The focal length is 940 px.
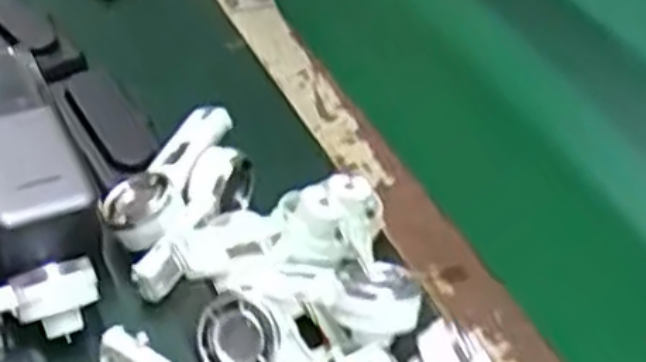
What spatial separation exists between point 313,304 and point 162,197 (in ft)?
0.32

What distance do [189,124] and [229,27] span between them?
153mm

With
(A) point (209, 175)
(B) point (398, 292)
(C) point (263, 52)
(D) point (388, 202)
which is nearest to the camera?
(B) point (398, 292)

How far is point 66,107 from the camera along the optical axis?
524mm

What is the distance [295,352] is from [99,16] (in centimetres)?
32.6

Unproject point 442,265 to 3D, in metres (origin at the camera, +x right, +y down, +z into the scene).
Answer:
(0.063, 0.045, 0.510)

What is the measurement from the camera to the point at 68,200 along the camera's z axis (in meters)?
0.44

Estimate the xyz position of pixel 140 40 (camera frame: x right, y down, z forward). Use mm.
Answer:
(-127, -98, 642)

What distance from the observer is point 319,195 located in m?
0.46

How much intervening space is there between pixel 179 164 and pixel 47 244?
0.08m

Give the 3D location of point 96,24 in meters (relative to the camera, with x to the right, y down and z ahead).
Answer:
(-0.158, -0.110, 0.643)

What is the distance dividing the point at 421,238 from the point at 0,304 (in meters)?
0.23

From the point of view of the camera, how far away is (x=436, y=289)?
49.4cm

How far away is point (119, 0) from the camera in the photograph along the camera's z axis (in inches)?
25.49

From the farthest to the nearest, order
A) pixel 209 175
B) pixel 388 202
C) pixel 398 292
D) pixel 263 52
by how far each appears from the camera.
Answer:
pixel 263 52, pixel 388 202, pixel 209 175, pixel 398 292

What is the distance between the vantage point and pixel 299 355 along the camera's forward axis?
425 mm

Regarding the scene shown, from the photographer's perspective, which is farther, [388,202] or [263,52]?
[263,52]

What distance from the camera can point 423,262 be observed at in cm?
50.6

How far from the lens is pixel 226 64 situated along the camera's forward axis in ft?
2.06

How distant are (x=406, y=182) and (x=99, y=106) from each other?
18.5cm

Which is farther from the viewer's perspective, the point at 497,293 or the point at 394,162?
the point at 394,162

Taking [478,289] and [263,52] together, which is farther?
[263,52]

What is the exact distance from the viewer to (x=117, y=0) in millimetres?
647
